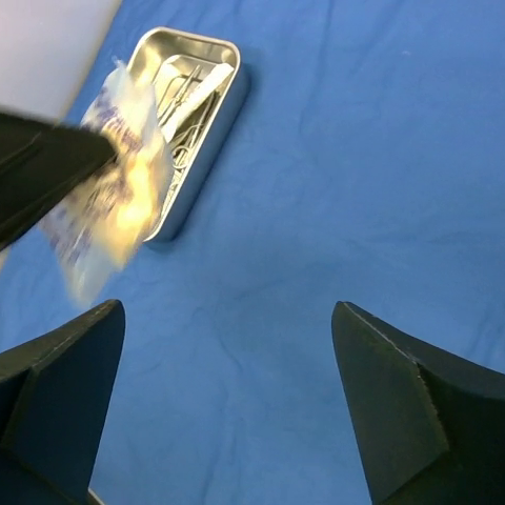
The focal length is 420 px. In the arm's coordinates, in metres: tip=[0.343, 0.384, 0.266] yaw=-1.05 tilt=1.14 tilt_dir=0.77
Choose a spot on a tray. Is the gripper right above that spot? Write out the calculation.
Tray: pixel (228, 100)
Spot straight below the gripper: (360, 325)
Error right in the image ≈ -0.114 m
Error up in the image ≈ 0.239 m
Image right, in the arm's axes = (cos(yaw), sin(yaw)) = (cos(-1.05), sin(-1.05)) = (0.498, -0.867)
Image up, in the arm's axes = (-sin(yaw), cos(yaw)) = (0.867, 0.498)
Move = error right × image right + error up × image up = -0.114 × (0.498, -0.867) + 0.239 × (0.867, 0.498) = (0.150, 0.218) m
Target = tip + move = (0.343, 0.384) + (0.150, 0.218) = (0.493, 0.602) m
Distance to move = √(0.150² + 0.218²) = 0.265 m
Lined up (within 0.02 m)? 0.265 ≥ 0.02, so no
